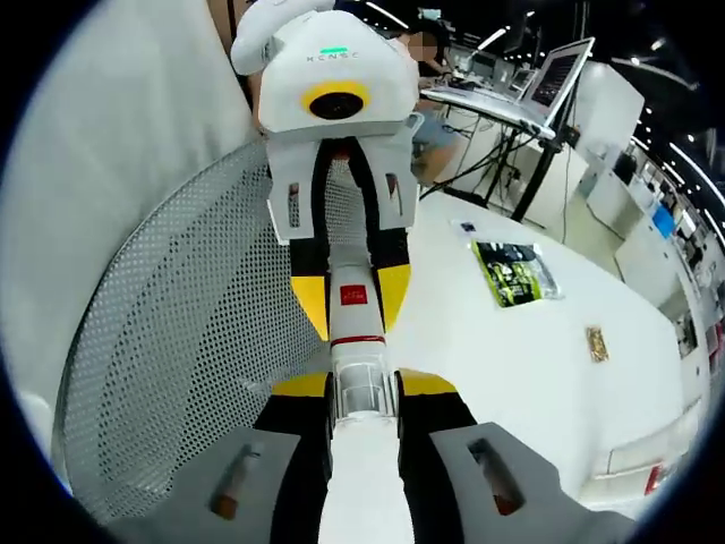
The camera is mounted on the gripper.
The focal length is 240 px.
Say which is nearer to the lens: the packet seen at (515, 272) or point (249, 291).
point (249, 291)
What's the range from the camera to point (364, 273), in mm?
about 149 mm
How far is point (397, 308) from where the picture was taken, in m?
about 0.150 m
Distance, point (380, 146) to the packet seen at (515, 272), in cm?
about 29.2 cm
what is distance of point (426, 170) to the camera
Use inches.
about 58.8 in
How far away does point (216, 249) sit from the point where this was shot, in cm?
about 13.2 cm
